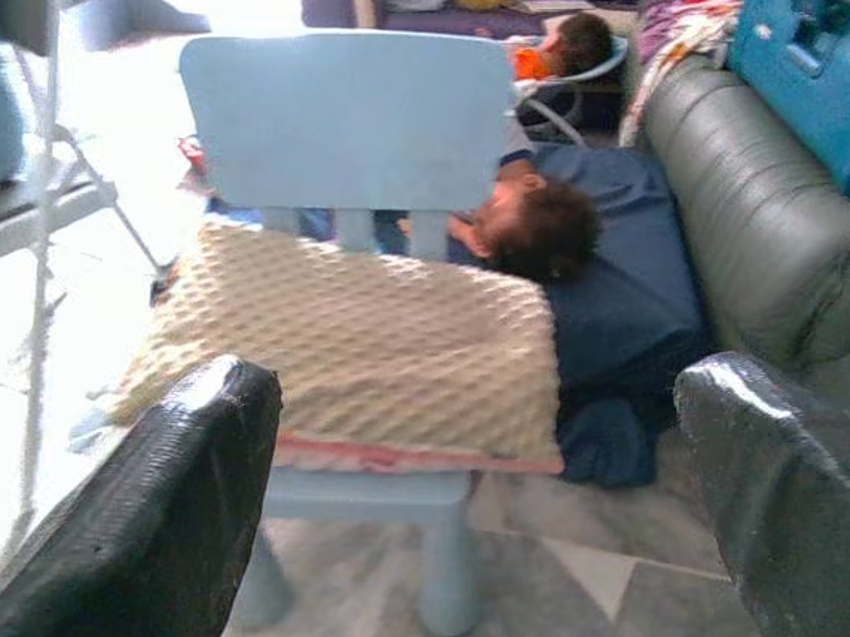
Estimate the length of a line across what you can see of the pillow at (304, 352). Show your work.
True span ≈ 41.2 cm
Endpoints: (152, 324), (557, 399)
Span in the image = √((557 − 152)² + (399 − 324)²) = 412 px
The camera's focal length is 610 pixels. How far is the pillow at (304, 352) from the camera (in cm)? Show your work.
Depth = focal length × true span ÷ span in the image = 610 × 41.2 ÷ 412 = 61.0 cm
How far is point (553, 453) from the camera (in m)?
0.57
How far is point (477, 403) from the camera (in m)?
0.56
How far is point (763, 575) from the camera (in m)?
0.08
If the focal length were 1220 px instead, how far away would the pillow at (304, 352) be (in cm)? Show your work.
Depth = focal length × true span ÷ span in the image = 1220 × 41.2 ÷ 412 = 122.0 cm
